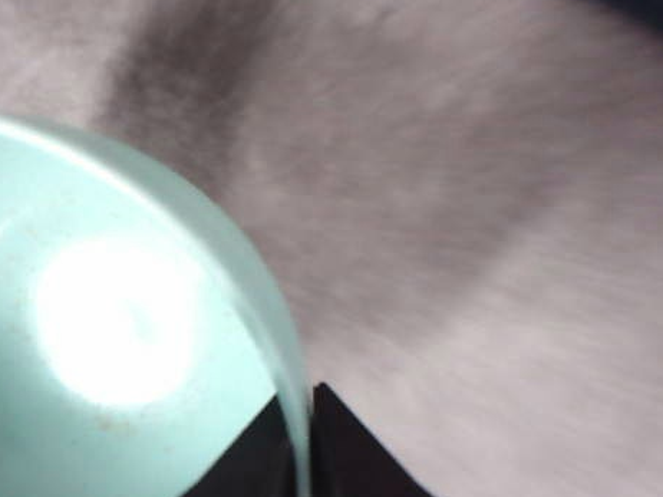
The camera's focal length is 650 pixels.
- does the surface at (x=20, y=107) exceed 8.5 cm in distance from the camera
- Yes.
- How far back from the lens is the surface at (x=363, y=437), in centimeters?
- 9.9 cm from the camera.
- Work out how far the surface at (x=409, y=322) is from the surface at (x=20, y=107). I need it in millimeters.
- Just about 135 mm.
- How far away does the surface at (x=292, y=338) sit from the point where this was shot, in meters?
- The camera is 0.134 m from the surface at (x=292, y=338).
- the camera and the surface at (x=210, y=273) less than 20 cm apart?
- Yes.
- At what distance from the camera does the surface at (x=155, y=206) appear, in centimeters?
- About 9.7 cm.
